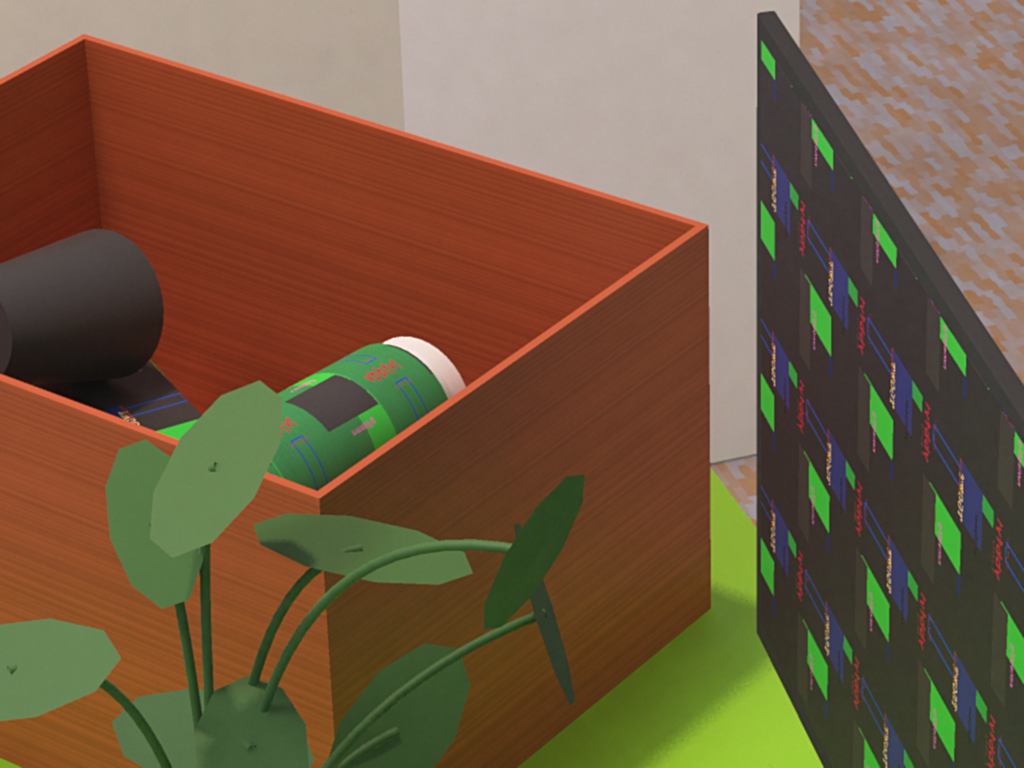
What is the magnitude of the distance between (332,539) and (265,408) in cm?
6.3

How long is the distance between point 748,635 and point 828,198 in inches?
17.85

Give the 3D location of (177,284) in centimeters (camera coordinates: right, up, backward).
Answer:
(-18.1, 5.4, -217.9)

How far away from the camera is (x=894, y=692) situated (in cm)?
161.8

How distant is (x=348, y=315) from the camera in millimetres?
2108

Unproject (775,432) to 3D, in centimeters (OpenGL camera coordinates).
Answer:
(11.5, -2.1, -175.9)

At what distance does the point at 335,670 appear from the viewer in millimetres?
1777

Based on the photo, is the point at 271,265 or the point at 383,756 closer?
the point at 383,756

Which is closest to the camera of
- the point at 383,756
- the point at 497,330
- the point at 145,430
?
the point at 383,756

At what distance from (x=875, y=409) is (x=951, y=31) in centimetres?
309.3

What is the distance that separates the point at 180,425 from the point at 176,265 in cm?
18.2

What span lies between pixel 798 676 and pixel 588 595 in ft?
0.615

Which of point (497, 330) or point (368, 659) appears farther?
point (497, 330)

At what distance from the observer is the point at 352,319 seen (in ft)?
6.914

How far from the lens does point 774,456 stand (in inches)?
69.57

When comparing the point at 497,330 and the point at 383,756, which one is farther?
the point at 497,330

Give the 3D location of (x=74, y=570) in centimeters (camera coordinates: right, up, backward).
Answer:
(-20.1, -8.6, -185.2)

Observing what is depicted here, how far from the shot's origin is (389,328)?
209.4 centimetres

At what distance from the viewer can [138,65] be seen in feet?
6.966

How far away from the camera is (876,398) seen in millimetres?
1585

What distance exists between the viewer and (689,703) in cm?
197.3

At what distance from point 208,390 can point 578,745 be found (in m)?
0.366

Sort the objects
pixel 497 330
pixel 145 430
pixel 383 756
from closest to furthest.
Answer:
pixel 383 756 → pixel 145 430 → pixel 497 330
